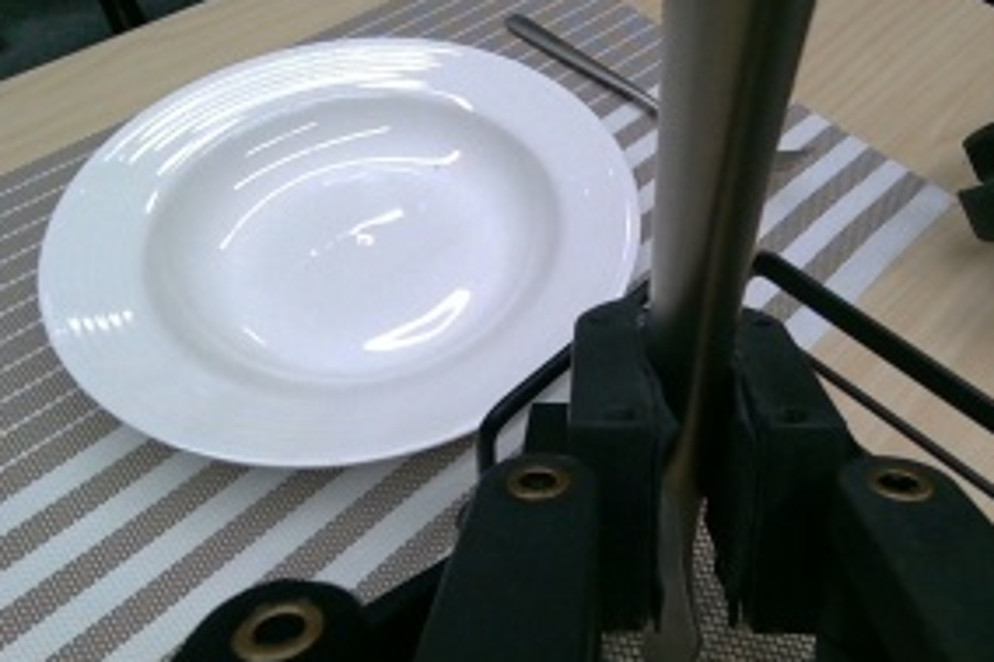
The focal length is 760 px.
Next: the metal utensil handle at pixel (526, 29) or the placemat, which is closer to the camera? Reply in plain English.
Going with the placemat.
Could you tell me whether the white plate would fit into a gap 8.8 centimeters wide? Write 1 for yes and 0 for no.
0
